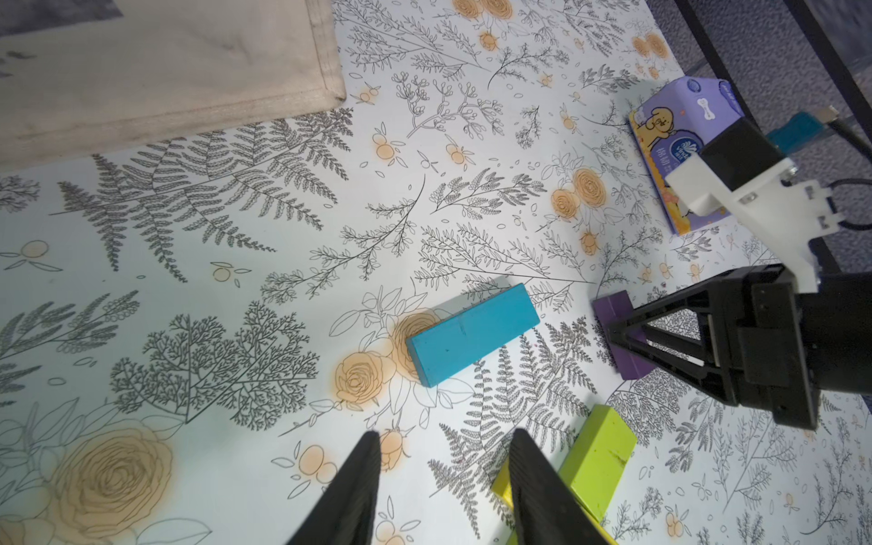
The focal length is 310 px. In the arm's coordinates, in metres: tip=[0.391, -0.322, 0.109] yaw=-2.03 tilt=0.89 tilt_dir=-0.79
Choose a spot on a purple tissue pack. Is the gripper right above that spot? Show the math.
Purple tissue pack: at (691, 108)
Going straight down, the gripper lands at: (382, 421)
Offset right in the picture ~ 0.261 m
Offset up in the picture ~ 0.245 m
Picture right, in the arm's axes = (cos(yaw), sin(yaw)) = (cos(-2.03), sin(-2.03)) = (-0.443, -0.896)
Picture up, in the arm's axes = (-sin(yaw), cos(yaw)) = (0.896, -0.443)
Move = offset right * picture right + offset up * picture up = 0.261 * (-0.443, -0.896) + 0.245 * (0.896, -0.443) = (0.104, -0.342) m
New position = tip + move = (0.391, -0.322) + (0.104, -0.342) = (0.495, -0.664) m
Distance to move = sqrt(0.104**2 + (-0.342)**2) = 0.357 m
Lined up (within 0.02 m)? 0.357 >= 0.02, so no
